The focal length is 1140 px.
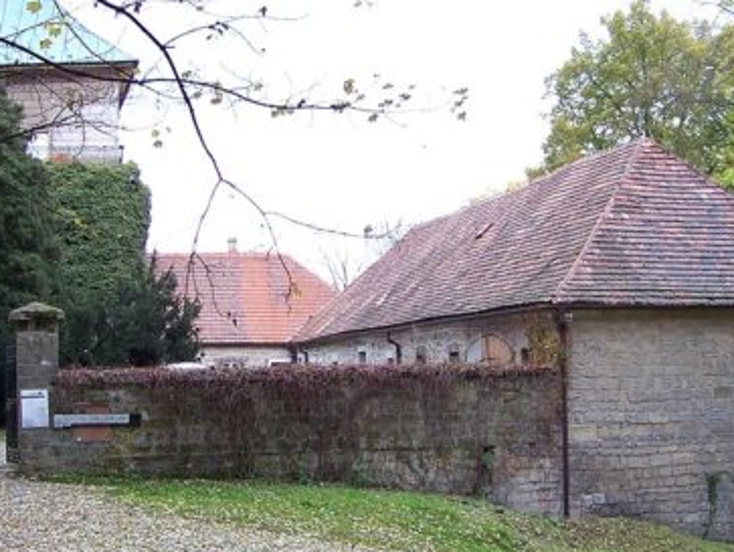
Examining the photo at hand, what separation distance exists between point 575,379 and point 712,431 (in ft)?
9.10

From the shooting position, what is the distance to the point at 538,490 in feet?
58.0

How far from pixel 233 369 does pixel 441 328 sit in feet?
21.8

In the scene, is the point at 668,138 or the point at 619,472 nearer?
the point at 619,472

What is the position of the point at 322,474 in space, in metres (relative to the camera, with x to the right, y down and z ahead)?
(-0.67, 2.97, 16.98)

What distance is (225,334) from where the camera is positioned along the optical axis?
127 feet

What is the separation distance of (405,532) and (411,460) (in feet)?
11.4

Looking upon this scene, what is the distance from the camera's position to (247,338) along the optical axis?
38722 mm

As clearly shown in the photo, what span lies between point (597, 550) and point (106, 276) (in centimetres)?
1837

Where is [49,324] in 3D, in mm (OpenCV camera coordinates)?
(-4418, 683, 16011)

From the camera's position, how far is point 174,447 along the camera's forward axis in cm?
1639

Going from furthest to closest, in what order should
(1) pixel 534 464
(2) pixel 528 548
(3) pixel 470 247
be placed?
(3) pixel 470 247 > (1) pixel 534 464 > (2) pixel 528 548

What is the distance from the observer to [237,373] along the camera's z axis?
16837mm

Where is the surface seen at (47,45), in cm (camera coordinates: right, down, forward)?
(-158, -114, 576)

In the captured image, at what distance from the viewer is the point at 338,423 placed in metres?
17.1

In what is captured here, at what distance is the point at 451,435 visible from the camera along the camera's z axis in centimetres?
1755

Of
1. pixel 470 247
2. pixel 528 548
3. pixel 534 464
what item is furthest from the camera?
pixel 470 247

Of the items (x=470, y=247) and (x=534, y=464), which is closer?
(x=534, y=464)

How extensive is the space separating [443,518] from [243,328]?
24.9 metres

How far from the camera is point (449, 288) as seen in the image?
2355cm

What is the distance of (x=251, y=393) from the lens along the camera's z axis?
16.7 metres

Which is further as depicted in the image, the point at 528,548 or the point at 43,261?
the point at 43,261

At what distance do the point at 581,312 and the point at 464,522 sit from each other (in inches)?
181
